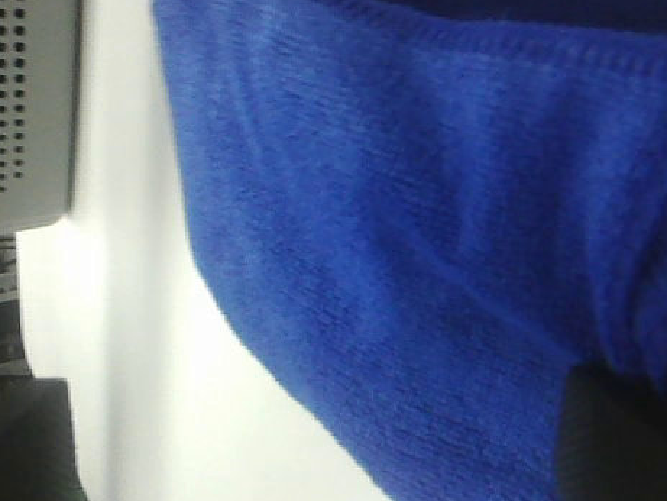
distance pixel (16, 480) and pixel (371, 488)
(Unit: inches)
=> 5.2 in.
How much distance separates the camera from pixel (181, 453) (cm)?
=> 32.7 cm.
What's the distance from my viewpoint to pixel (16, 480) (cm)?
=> 9.7 cm.
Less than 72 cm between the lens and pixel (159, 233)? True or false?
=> True.
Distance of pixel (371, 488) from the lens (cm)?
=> 21.3 cm.
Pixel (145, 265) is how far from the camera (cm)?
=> 33.1 cm.
